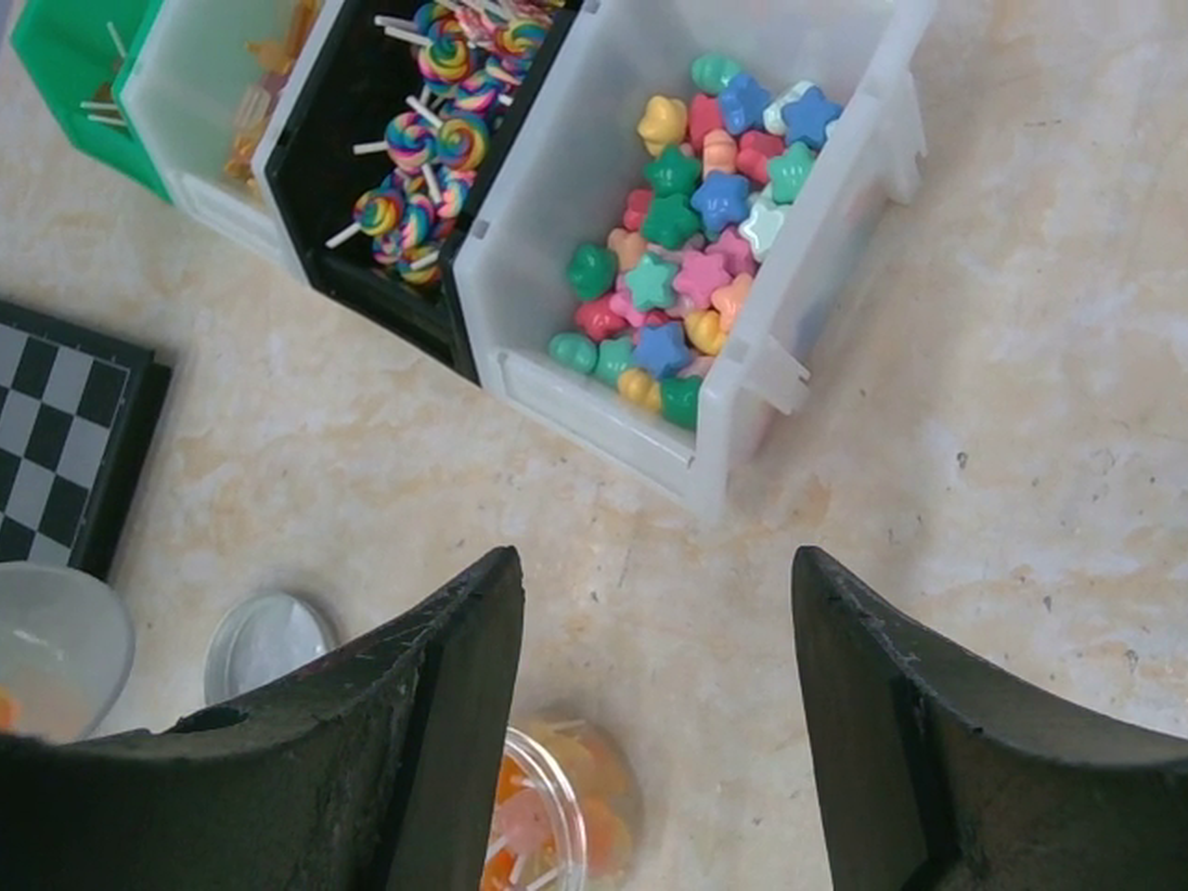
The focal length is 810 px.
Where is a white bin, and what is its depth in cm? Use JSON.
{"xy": [838, 45], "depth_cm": 27.6}
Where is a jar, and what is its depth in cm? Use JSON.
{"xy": [565, 802], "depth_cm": 28.0}
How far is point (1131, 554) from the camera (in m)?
0.264
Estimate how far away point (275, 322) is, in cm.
44.1
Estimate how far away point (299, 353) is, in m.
0.429
